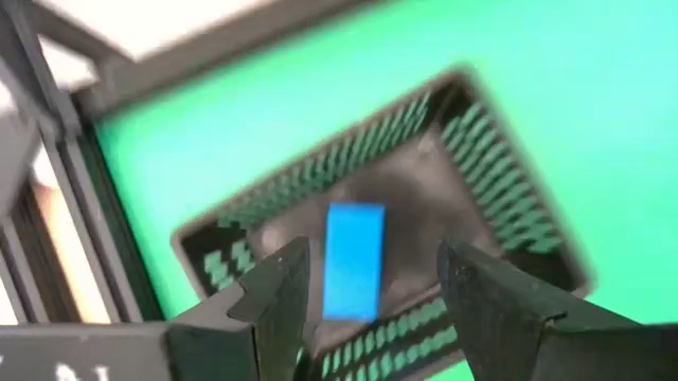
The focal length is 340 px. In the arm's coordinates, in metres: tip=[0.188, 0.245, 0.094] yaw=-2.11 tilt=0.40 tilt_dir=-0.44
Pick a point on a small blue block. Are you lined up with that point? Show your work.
Small blue block: pixel (354, 218)
Where the gripper would land: (367, 237)
Gap right in the image ≈ -0.007 m
Gap up in the image ≈ 0.010 m
Image right, in the arm's axes = (cos(yaw), sin(yaw)) = (cos(-2.11), sin(-2.11)) = (-0.513, -0.858)
Image up, in the arm's axes = (-sin(yaw), cos(yaw)) = (0.858, -0.513)
Move = gap right × image right + gap up × image up = -0.007 × (-0.513, -0.858) + 0.010 × (0.858, -0.513) = (0.012, 0.001) m
Target = tip + move = (0.188, 0.245) + (0.012, 0.001) = (0.200, 0.246) m
Distance to move = √(0.012² + 0.001²) = 0.012 m
Lined up (within 0.02 m)? 0.012 < 0.02, so yes
